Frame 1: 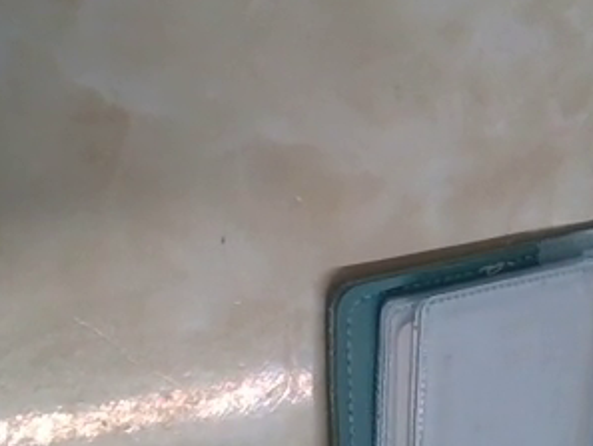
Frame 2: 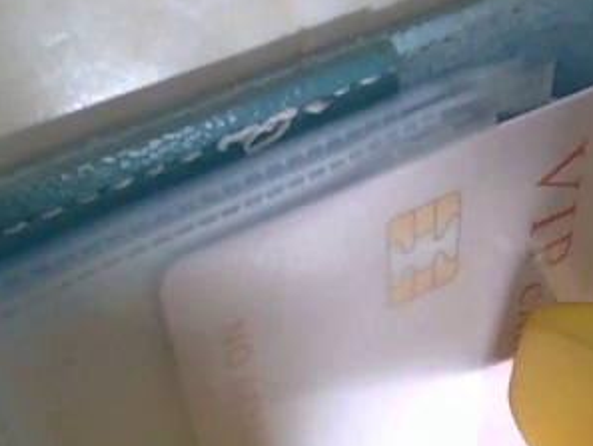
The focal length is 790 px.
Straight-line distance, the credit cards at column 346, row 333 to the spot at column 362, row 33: 29 millimeters.
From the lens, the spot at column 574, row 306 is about 88 millimeters away.
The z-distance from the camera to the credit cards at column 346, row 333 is 81 millimeters.
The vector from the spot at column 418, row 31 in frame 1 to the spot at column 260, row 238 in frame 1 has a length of 53 millimeters.
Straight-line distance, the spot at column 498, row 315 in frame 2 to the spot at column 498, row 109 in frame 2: 26 millimeters.
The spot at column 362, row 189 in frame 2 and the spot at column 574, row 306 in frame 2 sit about 31 millimeters from each other.
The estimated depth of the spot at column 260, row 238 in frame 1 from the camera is 156 millimeters.
